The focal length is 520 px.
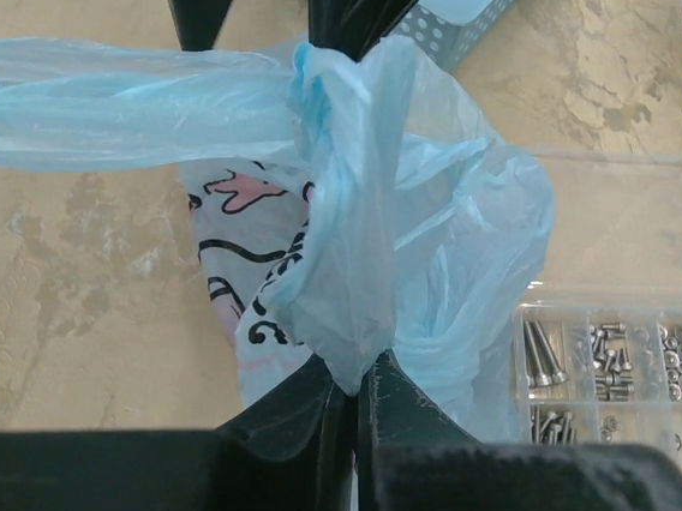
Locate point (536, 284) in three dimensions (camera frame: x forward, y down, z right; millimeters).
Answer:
(387, 23, 151)

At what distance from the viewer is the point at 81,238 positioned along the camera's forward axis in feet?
1.300

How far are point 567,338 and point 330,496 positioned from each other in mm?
337

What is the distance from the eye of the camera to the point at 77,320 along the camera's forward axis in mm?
377

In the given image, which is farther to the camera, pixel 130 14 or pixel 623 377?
pixel 130 14

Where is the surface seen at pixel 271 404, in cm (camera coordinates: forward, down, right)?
(9.0, 2.6, -1.2)

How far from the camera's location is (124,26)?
0.456 metres

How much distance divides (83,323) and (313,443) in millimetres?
352

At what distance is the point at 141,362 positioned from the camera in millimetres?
368

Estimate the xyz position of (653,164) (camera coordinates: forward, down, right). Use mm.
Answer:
(423, -79, 272)

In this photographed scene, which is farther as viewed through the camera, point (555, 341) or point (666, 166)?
point (666, 166)

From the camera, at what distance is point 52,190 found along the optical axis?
0.408 m

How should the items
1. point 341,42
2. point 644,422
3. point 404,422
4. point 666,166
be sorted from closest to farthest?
point 404,422 < point 341,42 < point 644,422 < point 666,166

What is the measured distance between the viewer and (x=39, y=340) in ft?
1.223

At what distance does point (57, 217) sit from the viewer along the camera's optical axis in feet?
1.316

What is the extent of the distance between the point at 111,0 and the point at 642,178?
0.487 metres

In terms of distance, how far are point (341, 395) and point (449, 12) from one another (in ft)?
1.503

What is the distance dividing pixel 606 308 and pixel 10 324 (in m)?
0.432

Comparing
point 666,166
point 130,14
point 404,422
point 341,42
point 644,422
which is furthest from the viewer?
point 130,14

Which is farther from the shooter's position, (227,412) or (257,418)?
(227,412)

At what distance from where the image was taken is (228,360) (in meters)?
0.369

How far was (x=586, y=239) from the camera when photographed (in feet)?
1.313

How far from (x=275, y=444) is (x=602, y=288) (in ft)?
1.251
